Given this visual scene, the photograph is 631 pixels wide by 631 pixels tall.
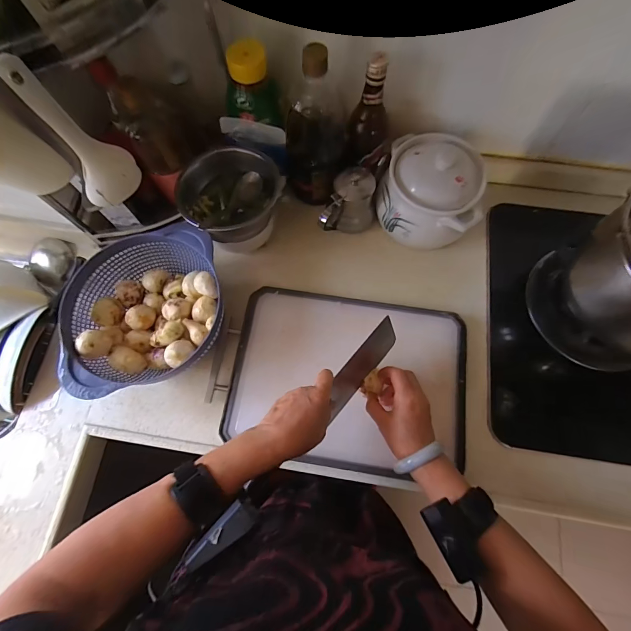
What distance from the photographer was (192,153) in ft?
1.884

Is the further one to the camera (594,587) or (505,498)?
(594,587)

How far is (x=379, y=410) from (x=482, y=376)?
221 millimetres

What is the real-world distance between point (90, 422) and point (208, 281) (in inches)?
12.37

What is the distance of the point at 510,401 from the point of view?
0.532 m

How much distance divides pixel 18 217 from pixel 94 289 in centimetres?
26.3

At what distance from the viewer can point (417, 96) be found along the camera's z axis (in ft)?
1.734

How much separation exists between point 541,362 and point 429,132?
55.7cm

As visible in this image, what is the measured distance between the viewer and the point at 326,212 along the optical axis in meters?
0.576

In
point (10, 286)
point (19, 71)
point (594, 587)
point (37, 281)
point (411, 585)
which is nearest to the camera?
point (411, 585)

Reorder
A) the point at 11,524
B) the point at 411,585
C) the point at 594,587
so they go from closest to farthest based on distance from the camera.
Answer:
the point at 411,585
the point at 11,524
the point at 594,587

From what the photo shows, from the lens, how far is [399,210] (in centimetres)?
56.0

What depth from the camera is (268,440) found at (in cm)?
35.8

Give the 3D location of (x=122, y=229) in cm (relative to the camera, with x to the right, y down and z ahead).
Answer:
(-34.8, -15.6, 60.2)

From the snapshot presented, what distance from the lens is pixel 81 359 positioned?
0.487m

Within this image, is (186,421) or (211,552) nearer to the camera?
(211,552)

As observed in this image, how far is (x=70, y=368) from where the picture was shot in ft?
1.525

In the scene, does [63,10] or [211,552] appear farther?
[63,10]

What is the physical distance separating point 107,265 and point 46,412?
0.264 meters

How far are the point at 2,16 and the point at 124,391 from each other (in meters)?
0.481

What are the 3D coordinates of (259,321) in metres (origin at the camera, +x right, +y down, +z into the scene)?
(-0.095, 0.010, 0.570)

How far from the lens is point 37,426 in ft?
1.791

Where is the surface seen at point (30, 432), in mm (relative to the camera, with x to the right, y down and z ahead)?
(-468, 192, 546)
